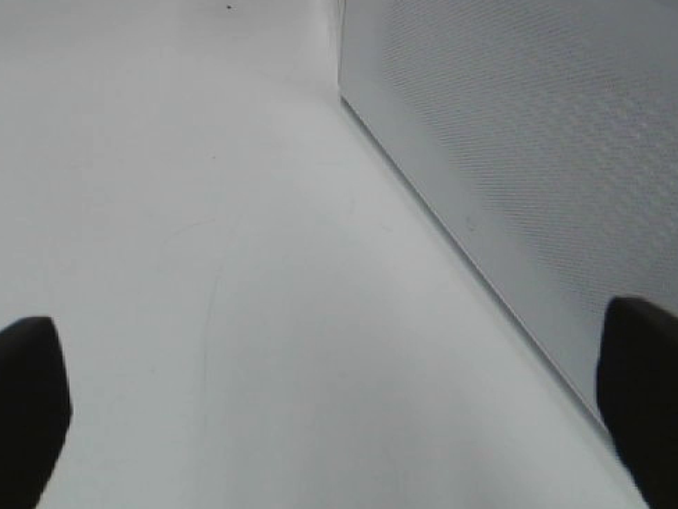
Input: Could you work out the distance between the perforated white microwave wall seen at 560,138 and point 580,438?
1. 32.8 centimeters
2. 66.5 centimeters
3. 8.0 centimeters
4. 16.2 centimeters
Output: 4. 16.2 centimeters
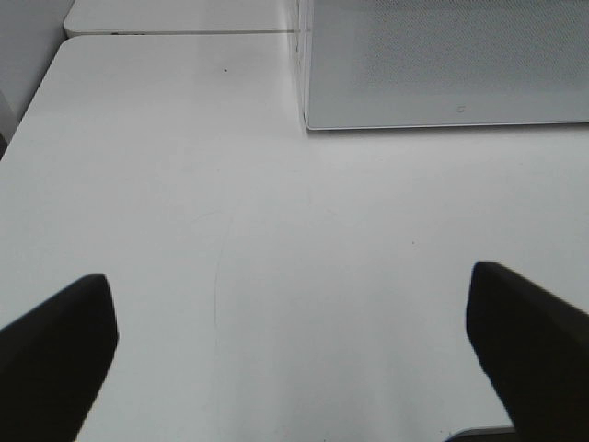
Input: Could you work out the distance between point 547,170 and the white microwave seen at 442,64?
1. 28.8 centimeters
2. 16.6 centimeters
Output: 2. 16.6 centimeters
